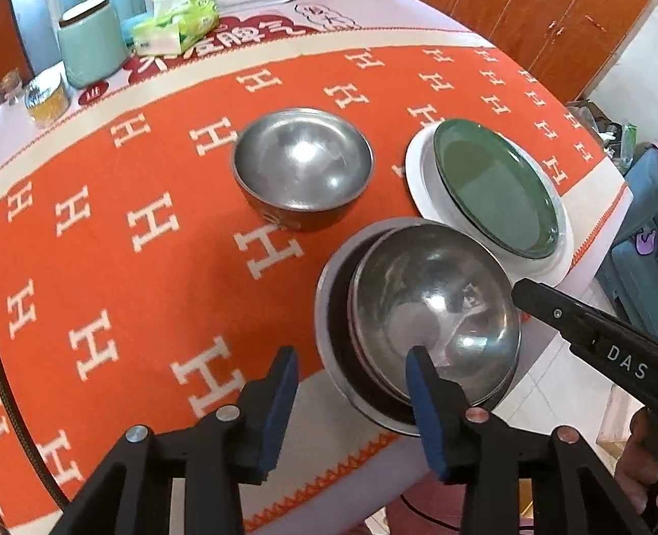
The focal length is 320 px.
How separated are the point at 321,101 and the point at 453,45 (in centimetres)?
41.8

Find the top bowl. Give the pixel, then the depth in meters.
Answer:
(431, 307), 0.194 meters

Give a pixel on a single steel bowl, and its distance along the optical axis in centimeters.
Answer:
[302, 166], 25.6 centimeters

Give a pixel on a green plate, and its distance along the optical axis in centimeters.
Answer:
[494, 190], 28.2 centimeters

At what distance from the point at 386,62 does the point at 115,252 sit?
0.455 meters

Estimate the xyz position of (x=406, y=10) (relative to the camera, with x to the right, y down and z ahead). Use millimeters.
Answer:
(180, -644, 572)

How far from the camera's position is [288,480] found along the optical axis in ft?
0.600

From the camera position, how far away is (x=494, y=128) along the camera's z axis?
15.16 inches

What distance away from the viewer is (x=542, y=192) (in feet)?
0.999

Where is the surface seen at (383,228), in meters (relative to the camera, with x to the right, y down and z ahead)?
(0.038, -0.027, 0.217)

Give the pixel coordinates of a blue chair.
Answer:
(657, 246)

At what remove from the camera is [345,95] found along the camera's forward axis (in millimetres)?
357

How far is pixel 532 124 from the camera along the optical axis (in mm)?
420

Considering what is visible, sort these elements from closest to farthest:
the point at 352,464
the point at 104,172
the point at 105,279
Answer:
the point at 352,464 → the point at 105,279 → the point at 104,172

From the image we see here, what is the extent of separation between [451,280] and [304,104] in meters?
0.270

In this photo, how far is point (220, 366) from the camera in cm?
21.0

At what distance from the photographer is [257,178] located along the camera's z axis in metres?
0.232

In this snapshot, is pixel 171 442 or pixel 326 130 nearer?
pixel 171 442

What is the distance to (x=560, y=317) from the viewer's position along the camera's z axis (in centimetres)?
13.3

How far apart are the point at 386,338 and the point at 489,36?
2235 mm

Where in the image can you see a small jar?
[46,98]

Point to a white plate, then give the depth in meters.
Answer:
(419, 184), 0.285 meters
